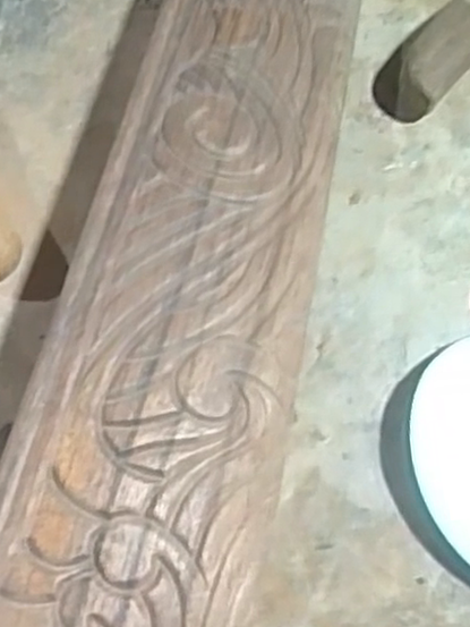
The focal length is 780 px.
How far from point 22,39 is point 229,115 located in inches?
6.18

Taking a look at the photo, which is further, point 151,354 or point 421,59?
point 421,59

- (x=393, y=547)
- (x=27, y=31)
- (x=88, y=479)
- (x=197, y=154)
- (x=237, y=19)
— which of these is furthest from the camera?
(x=27, y=31)

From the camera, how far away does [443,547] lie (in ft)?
1.009

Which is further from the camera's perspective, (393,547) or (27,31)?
(27,31)

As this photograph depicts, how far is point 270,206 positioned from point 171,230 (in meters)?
0.048

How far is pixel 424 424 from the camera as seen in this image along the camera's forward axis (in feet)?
1.069

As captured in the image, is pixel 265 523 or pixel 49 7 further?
pixel 49 7

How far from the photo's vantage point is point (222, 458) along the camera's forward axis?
0.294 metres

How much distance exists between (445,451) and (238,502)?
91mm

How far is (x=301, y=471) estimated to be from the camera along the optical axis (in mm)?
322

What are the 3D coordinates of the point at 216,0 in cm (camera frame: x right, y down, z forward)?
(-0.9, -16.1, 39.7)

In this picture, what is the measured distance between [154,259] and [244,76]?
11.2 cm

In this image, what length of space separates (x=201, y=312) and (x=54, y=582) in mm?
115

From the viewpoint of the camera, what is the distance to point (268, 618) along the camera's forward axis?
0.296 m

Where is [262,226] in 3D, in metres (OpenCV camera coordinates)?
(0.012, -0.039, 0.345)

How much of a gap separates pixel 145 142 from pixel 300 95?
3.37 inches

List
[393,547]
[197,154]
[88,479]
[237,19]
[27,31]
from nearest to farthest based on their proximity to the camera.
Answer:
[88,479] < [393,547] < [197,154] < [237,19] < [27,31]

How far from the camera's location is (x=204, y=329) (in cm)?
31.5

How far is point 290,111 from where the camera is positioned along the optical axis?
1.236 ft

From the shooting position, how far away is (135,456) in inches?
11.27

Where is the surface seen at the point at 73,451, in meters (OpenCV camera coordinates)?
(-0.059, 0.050, 0.283)

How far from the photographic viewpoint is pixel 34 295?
1.186 ft
